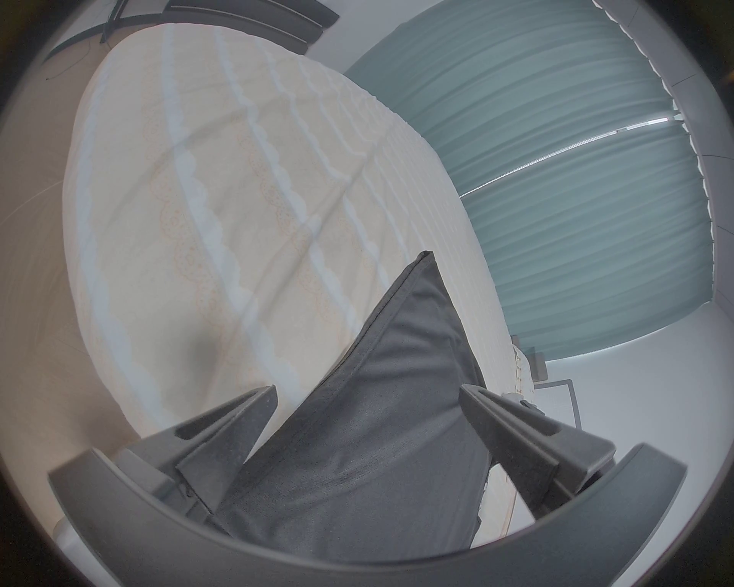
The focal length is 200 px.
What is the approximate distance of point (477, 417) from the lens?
0.071m

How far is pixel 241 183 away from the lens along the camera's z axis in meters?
0.122

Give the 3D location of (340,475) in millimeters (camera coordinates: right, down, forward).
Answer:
(-20, 137, 115)

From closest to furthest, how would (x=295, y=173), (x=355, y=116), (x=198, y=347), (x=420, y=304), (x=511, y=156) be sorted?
1. (x=198, y=347)
2. (x=295, y=173)
3. (x=420, y=304)
4. (x=355, y=116)
5. (x=511, y=156)

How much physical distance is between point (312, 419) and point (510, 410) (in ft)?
0.384

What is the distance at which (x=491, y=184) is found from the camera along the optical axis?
120.8cm

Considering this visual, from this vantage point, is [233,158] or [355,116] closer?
[233,158]

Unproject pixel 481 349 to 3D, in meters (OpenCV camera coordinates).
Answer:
(0.313, 0.153, 0.485)

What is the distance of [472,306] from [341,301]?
1.543ft

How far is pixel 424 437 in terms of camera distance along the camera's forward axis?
0.660 ft

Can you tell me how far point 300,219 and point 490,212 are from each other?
162.5 cm

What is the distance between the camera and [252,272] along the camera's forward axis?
118mm

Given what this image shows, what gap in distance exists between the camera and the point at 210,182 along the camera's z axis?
4.08 inches

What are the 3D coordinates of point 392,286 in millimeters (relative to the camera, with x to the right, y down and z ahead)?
(30, -8, 232)

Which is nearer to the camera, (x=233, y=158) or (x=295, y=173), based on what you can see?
(x=233, y=158)

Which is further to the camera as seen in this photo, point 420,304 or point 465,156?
point 465,156

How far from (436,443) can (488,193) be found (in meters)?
1.631

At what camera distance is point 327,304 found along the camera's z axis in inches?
6.29

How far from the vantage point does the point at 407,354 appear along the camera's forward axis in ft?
0.706

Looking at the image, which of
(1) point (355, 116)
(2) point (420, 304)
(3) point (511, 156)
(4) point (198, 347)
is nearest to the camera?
(4) point (198, 347)

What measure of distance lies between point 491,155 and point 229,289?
1.739 metres

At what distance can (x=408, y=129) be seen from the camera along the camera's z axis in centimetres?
63.7

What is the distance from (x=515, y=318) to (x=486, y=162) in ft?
4.364
